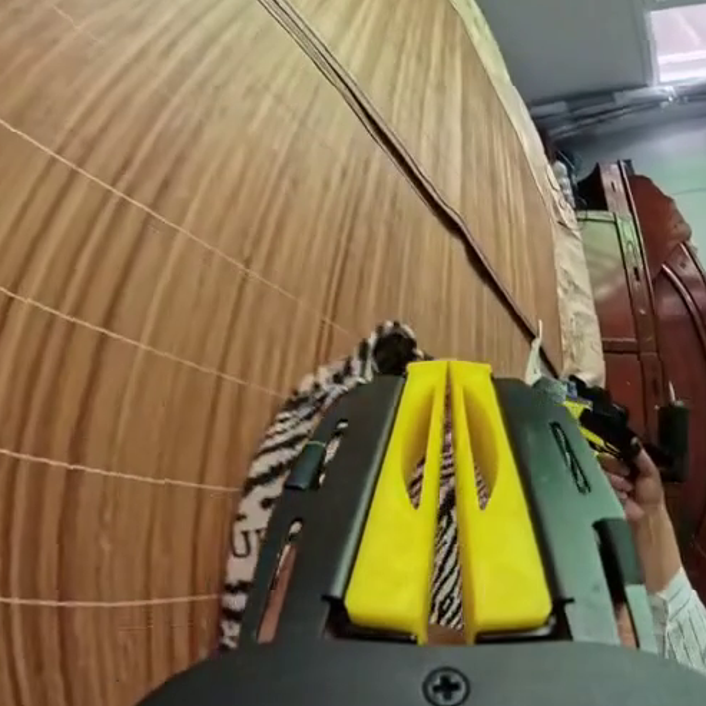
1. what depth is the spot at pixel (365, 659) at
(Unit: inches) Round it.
2 in
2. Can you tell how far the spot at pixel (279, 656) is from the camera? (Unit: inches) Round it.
2 in
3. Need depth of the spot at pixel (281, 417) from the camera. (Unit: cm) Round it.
31 cm
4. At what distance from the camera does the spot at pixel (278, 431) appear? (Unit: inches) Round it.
12 in
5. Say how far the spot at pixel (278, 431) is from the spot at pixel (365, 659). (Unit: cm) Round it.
26 cm
